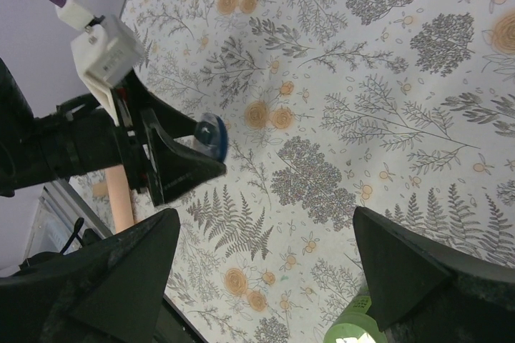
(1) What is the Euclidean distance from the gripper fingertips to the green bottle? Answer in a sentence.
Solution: The separation between the fingertips and the green bottle measures 163 millimeters.
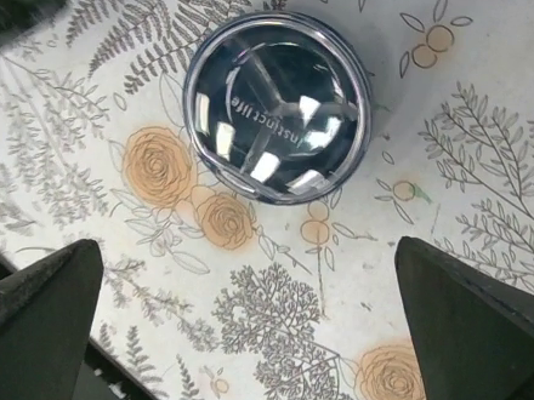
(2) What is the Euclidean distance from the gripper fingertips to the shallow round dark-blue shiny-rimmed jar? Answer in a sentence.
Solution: The separation between the fingertips and the shallow round dark-blue shiny-rimmed jar measures 52 millimeters.
